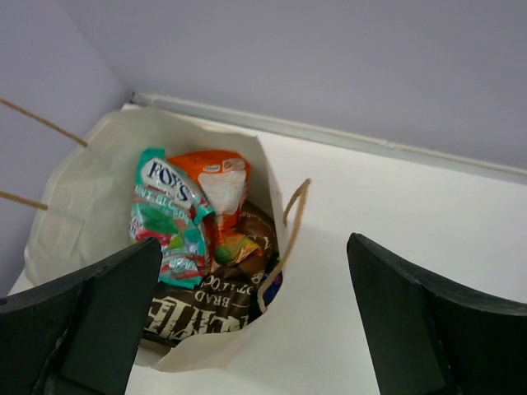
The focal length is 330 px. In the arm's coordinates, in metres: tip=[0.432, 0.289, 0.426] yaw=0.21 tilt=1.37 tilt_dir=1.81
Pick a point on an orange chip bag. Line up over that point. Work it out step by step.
Orange chip bag: at (220, 172)
Spot straight below the gripper: (309, 332)
Error right in the image ≈ -0.080 m
Error up in the image ≈ 0.159 m
Image right, in the arm's axes = (cos(yaw), sin(yaw)) = (cos(0.21), sin(0.21)) = (0.978, 0.208)
Image up, in the arm's axes = (-sin(yaw), cos(yaw)) = (-0.208, 0.978)
Move = error right · image right + error up · image up = -0.080 · (0.978, 0.208) + 0.159 · (-0.208, 0.978) = (-0.111, 0.139) m
New position = tip + move = (0.432, 0.289) + (-0.111, 0.139) = (0.321, 0.428) m
Distance to move = √((-0.111)² + 0.139²) = 0.178 m
Lined up already (within 0.02 m)? 0.178 ≥ 0.02, so no
